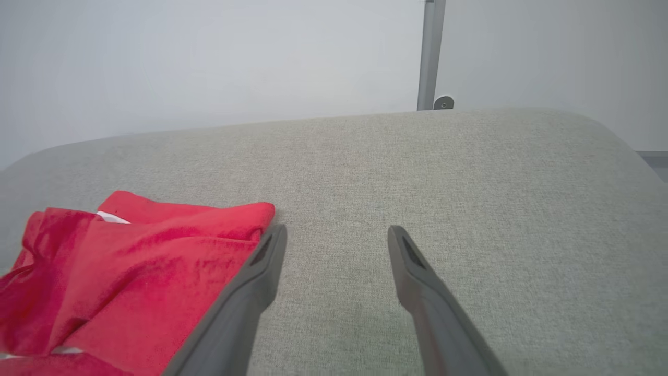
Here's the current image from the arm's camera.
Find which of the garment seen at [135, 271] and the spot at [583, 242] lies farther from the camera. The spot at [583, 242] sits farther back.
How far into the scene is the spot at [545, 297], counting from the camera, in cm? 17.4cm, roughly.
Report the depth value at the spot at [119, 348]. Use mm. The camera is 159mm from the spot at [119, 348].
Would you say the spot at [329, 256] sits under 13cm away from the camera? No.
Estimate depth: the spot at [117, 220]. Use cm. Maybe 25.3cm.
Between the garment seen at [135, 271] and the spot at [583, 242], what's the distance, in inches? The distance is about 13.1in.
